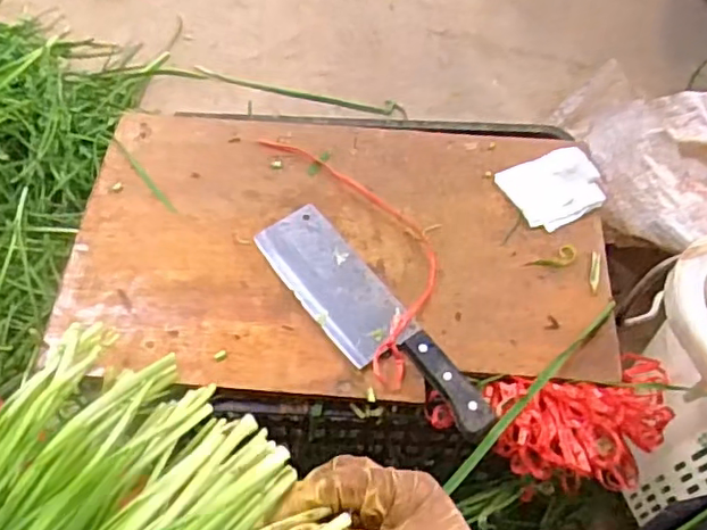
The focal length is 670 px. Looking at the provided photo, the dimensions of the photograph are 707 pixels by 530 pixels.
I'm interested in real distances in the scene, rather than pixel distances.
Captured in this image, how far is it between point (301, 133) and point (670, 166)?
0.387 meters

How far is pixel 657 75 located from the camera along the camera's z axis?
124.2 cm

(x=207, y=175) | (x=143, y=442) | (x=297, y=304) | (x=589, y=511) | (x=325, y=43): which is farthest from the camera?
(x=325, y=43)

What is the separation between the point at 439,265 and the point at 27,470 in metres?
0.403

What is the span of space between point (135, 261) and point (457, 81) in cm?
79.3

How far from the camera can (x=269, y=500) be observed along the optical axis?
35.0 cm

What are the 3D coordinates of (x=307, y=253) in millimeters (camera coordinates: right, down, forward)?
(-44, -11, 640)

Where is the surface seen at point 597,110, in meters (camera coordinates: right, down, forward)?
(0.270, -0.171, 0.748)

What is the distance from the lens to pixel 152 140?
716 mm

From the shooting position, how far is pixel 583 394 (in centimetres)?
55.2

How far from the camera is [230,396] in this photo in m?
0.582

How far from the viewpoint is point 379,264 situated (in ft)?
2.114

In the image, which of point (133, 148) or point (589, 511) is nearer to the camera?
point (133, 148)

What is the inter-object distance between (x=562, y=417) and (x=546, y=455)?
3.3 centimetres

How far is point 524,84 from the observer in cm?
121.8

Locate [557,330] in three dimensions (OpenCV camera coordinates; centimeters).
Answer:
(18.5, 5.9, 61.2)

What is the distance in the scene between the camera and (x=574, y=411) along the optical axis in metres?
0.553

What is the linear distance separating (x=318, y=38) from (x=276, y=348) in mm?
820

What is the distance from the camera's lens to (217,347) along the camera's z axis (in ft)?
1.946

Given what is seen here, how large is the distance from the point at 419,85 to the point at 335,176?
23.48 inches

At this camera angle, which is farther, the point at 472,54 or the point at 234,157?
the point at 472,54

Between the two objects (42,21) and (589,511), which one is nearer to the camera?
(589,511)

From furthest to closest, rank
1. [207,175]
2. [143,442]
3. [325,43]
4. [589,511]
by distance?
[325,43] → [589,511] → [207,175] → [143,442]
